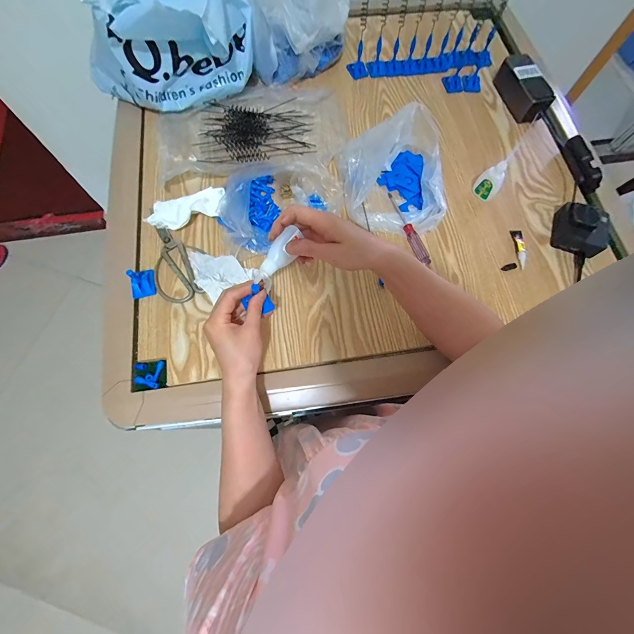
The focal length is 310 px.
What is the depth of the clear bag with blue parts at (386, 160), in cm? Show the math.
Opposite edges: (400, 108), (400, 235)
True span across the view ≈ 21.5 cm
Apparent span = 235 - 108 = 127 px
Distance = focal length * true span / apparent span = 310 * 21.5 / 127 = 52.5 cm
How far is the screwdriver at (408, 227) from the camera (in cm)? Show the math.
Opposite edges: (389, 192), (427, 267)
True span across the view ≈ 14.4 cm
Apparent span = sqrt((427 - 389)^2 + (267 - 192)^2) = 84 px
Distance = focal length * true span / apparent span = 310 * 14.4 / 84 = 53.1 cm
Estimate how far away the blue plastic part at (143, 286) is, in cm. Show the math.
Opposite edges: (125, 273), (154, 273)
True span across the view ≈ 4.5 cm
Apparent span = 154 - 125 = 29 px
Distance = focal length * true span / apparent span = 310 * 4.5 / 29 = 48.1 cm
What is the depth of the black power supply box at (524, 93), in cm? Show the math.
Opposite edges: (504, 60), (539, 114)
True span across the view ≈ 12.9 cm
Apparent span = sqrt((539 - 504)^2 + (114 - 60)^2) = 64 px
Distance = focal length * true span / apparent span = 310 * 12.9 / 64 = 62.5 cm
